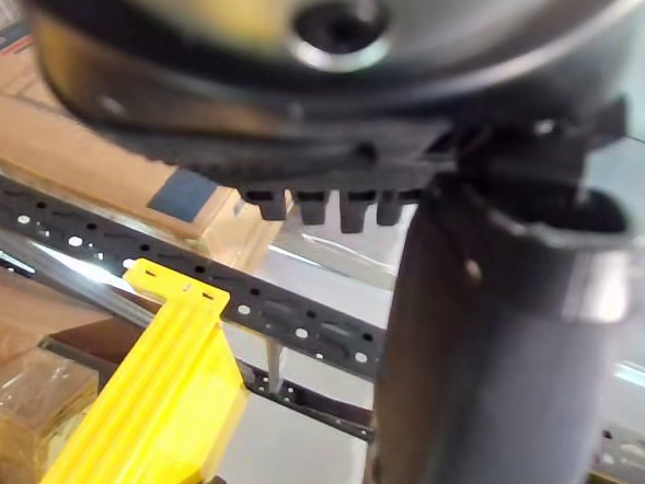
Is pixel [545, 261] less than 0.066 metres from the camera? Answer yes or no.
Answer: yes
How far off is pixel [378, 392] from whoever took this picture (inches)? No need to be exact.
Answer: 3 inches
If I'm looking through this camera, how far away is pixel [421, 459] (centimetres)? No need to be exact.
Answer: 6 centimetres
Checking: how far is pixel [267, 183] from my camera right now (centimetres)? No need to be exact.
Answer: 7 centimetres
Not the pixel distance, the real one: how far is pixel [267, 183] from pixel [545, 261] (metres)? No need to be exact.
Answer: 0.05 metres
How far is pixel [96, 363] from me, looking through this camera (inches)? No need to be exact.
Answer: 16 inches
